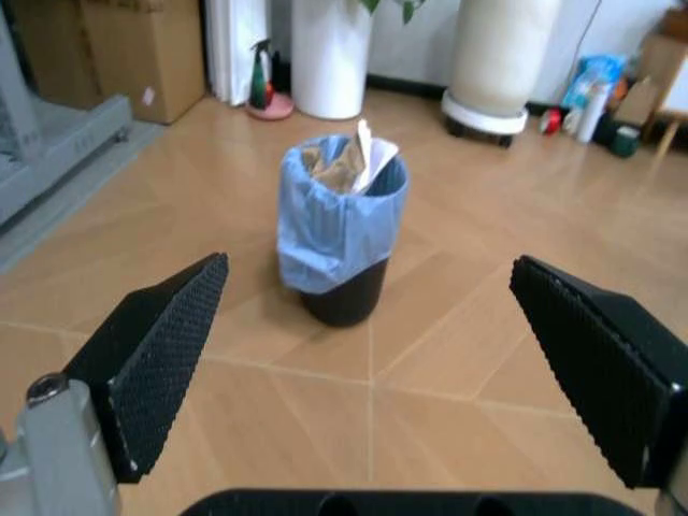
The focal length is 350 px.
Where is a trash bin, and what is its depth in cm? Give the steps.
Pixel: (335, 237)
Edge pixels: (279, 217), (393, 243)
Size in pixels = sqrt((393 - 279)^2 + (243 - 217)^2) = 117 px
Actual size ≈ 21.9 cm
Depth = focal length * actual size / size in pixels = 350 * 21.9 / 117 = 65.5 cm
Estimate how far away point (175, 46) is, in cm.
131.4
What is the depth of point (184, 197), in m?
1.029
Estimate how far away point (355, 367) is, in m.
0.696
